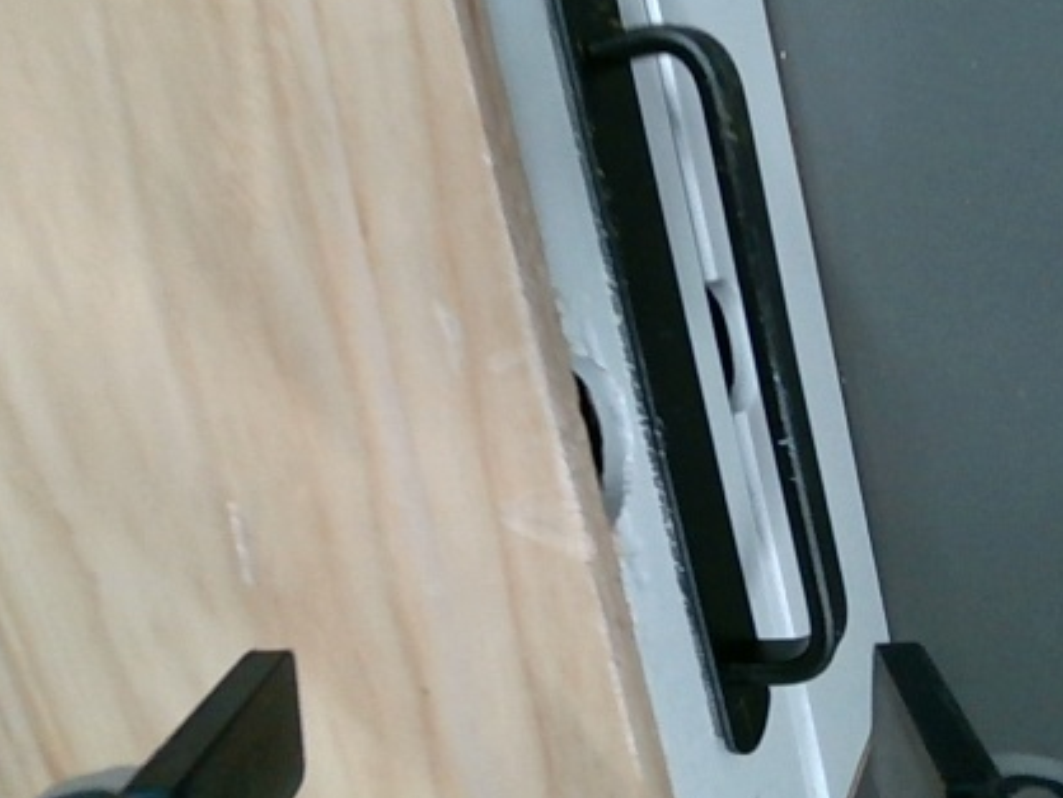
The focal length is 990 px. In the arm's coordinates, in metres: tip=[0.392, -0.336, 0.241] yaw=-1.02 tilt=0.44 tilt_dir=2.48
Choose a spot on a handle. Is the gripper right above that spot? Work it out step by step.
Handle: at (601, 49)
Going straight down, the gripper lands at: (879, 354)
Offset right in the image ≈ -0.035 m
Offset up in the image ≈ 0.111 m
Image right, in the arm's axes = (cos(yaw), sin(yaw)) = (cos(-1.02), sin(-1.02)) = (0.523, -0.852)
Image up, in the arm's axes = (-sin(yaw), cos(yaw)) = (0.852, 0.523)
Move = offset right × image right + offset up × image up = -0.035 × (0.523, -0.852) + 0.111 × (0.852, 0.523) = (0.076, 0.088) m
Goal = tip + move = (0.392, -0.336) + (0.076, 0.088) = (0.468, -0.248) m
Distance to move = √(0.076² + 0.088²) = 0.116 m
Lined up (within 0.02 m)? 0.116 ≥ 0.02, so no
